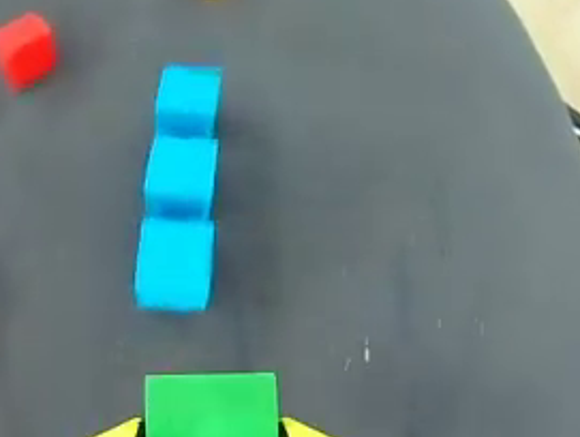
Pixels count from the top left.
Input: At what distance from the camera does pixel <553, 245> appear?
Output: As far as I can tell, pixel <553, 245> is 26 cm from the camera.
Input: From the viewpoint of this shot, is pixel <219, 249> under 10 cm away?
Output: No
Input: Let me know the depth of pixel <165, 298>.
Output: Looking through the camera, pixel <165, 298> is about 18 cm away.
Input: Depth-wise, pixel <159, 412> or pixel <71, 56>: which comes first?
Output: In the comparison between pixel <159, 412> and pixel <71, 56>, the closer to the camera is pixel <159, 412>.
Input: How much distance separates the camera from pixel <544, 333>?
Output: Seen from the camera, pixel <544, 333> lies at a depth of 23 cm.
